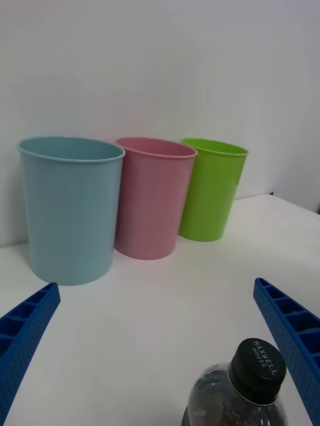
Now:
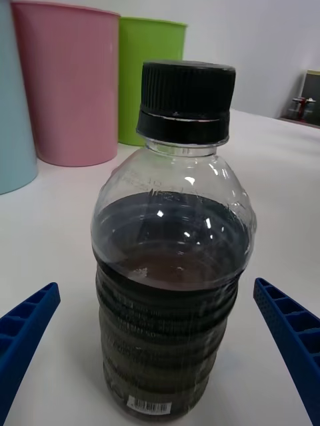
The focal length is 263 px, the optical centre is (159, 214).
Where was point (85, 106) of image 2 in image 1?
[159, 217]
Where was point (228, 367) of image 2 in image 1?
out of view
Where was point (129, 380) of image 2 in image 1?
out of view
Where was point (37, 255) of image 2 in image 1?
[115, 354]
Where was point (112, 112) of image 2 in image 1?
[178, 219]
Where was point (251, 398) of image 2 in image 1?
out of view
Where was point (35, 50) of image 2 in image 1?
[131, 179]
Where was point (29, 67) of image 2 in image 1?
[123, 188]
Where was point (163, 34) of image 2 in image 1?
[227, 163]
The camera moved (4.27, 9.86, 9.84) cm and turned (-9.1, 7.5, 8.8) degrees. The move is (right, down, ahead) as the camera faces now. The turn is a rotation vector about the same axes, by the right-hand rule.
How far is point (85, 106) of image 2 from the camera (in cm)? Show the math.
Same point in image 1: (159, 217)
Lens distortion: small
Without the rotation = (159, 217) rotated by (9.1, -7.5, -8.8) degrees = (121, 178)
Disparity in y = 178 − 106 = 72 px
Pixels from centre = 178 − 214 = -36 px
Depth = (focal length × move down − pixels from centre × move ahead) ÷ disparity = (263 × 9.86 − (-36) × 9.84) ÷ 72 = (2593.18 − (-354.24)) ÷ 72 = 2947.42 ÷ 72 = 40.9 cm
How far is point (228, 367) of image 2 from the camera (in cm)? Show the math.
Same point in image 1: out of view, so can't triangulate
Depth ≈ 18.0 cm
